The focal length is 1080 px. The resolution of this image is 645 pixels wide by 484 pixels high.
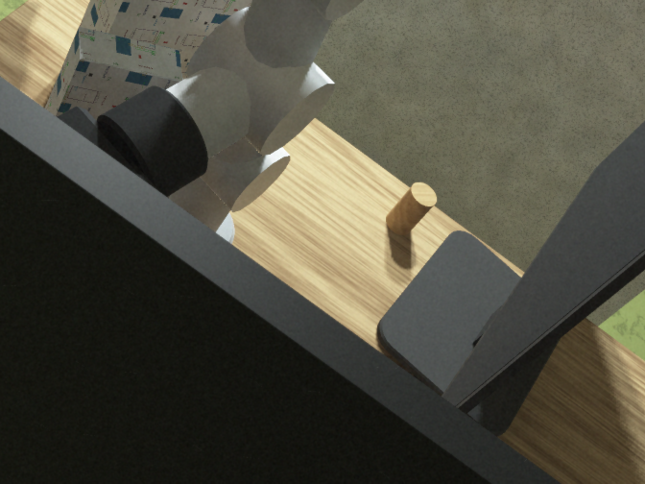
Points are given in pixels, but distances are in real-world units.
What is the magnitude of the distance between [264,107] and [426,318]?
46.3cm

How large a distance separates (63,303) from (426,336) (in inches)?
28.30

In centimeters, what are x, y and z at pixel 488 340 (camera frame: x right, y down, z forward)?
(15.1, 9.0, 98.4)

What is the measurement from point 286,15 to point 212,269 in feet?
1.169

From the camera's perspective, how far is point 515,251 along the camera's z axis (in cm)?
167.2

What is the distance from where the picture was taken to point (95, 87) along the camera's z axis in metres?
0.924

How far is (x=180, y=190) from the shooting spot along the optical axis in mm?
978

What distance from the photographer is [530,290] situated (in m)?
0.993

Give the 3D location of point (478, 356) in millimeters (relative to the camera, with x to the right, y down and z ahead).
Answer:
(139, 102, 960)

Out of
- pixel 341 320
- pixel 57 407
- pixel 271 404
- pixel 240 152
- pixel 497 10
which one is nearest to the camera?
pixel 271 404

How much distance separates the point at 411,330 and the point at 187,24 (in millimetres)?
380

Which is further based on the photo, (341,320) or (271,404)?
(341,320)

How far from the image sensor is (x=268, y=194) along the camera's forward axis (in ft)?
3.730

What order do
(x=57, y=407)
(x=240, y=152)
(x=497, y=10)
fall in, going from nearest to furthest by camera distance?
(x=57, y=407) < (x=240, y=152) < (x=497, y=10)

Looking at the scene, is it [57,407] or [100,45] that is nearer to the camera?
[57,407]

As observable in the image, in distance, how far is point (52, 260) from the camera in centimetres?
41.5

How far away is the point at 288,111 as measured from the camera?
28.33 inches

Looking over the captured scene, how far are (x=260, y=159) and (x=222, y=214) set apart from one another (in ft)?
0.297

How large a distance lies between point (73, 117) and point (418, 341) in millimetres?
511

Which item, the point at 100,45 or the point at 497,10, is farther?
the point at 497,10

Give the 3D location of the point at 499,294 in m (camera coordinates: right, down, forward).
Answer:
(0.197, 0.058, 1.199)

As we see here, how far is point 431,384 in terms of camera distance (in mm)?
1080

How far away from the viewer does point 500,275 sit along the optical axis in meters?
1.218
